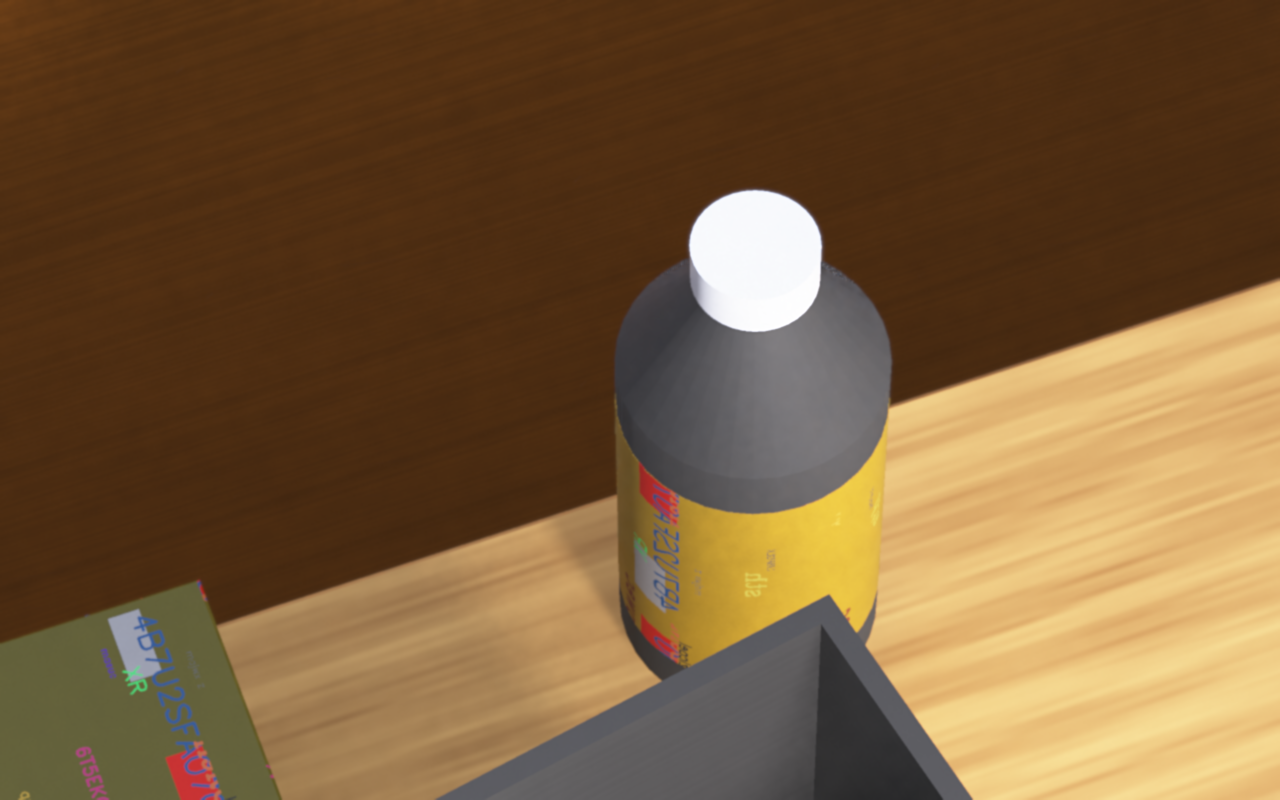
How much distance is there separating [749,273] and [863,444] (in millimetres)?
63

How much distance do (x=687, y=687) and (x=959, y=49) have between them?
2.544 ft

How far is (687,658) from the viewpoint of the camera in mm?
1379

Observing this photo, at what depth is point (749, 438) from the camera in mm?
1292

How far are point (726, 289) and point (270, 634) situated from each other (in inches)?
7.85

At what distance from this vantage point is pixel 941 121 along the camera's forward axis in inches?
75.92

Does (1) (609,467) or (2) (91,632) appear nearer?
(2) (91,632)

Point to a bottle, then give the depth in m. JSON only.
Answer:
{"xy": [747, 437], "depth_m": 1.292}

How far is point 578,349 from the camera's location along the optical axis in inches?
77.36

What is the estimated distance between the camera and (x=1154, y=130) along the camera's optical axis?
1986mm

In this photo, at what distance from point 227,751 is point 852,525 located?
0.16 meters

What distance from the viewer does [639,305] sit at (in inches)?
51.83

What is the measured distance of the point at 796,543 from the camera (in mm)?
1326

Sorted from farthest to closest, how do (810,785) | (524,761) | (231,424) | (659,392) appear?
(231,424) → (659,392) → (810,785) → (524,761)

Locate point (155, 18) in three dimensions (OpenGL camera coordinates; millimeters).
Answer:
(-150, 118, -1713)

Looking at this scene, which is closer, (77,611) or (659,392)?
(659,392)

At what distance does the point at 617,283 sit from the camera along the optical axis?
6.359ft

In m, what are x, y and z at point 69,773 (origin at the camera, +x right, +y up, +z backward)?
(-0.135, -0.088, -1.309)
